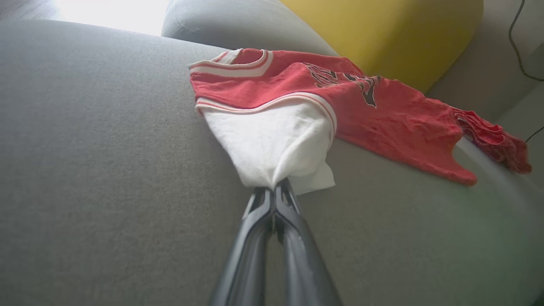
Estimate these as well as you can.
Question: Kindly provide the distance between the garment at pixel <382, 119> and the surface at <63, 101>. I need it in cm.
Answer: Somewhere around 35.4 cm.

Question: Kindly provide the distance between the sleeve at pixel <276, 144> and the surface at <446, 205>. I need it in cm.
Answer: Somewhere around 24.7 cm.

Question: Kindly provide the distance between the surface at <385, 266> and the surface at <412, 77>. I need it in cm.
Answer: Somewhere around 76.1 cm.

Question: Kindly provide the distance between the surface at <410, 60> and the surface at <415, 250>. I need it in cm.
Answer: Somewhere around 68.6 cm.

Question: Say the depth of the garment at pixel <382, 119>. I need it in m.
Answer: Somewhere near 0.291 m.

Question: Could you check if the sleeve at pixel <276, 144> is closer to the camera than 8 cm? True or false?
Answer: false

